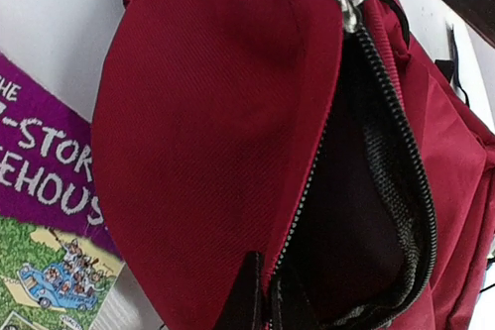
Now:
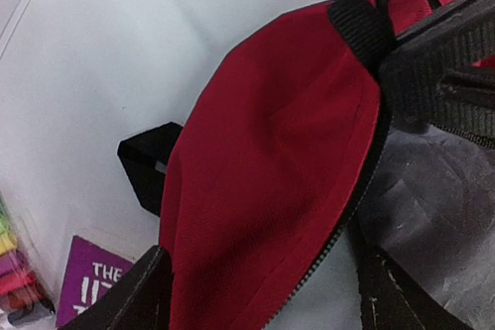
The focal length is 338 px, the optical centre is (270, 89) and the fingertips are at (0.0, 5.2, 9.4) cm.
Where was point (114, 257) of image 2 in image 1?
[18, 72]
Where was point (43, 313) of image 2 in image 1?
out of view
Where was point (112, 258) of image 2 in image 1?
[15, 72]
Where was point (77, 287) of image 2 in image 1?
out of view
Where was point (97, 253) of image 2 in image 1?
[2, 64]
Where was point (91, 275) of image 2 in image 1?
out of view
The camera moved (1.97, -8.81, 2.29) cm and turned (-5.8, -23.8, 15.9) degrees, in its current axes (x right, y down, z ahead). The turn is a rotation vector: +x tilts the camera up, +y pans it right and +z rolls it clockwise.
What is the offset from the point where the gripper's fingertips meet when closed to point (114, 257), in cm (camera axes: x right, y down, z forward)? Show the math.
In image 1: (18, 72)
Lens distortion: too large to triangulate
Depth by eye: about 15.6 cm
Right of the camera: about -8.5 cm
Down from the camera: about 9.2 cm
Offset = (right, down, depth) - fingertips = (-8.5, 9.2, 15.6) - (0.0, 5.2, 9.4) = (-8.5, 4.0, 6.2) cm
Between the fingers? no
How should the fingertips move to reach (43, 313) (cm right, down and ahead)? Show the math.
In image 1: out of view, so can't triangulate
Depth by eye: about 15.1 cm
Right of the camera: about -14.8 cm
Down from the camera: about 14.5 cm
Offset = (right, down, depth) - fingertips = (-14.8, 14.5, 15.1) - (0.0, 5.2, 9.4) = (-14.8, 9.3, 5.7) cm
Between the fingers? no
